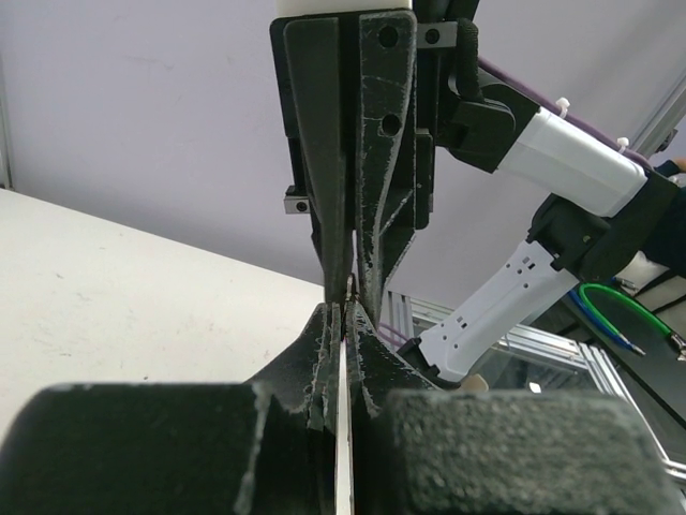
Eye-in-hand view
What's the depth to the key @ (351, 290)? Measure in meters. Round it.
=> roughly 0.16 meters
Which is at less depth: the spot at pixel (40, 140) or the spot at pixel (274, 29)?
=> the spot at pixel (274, 29)
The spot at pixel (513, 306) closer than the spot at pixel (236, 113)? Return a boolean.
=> true
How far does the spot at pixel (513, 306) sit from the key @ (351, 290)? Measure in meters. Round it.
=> roughly 0.37 meters
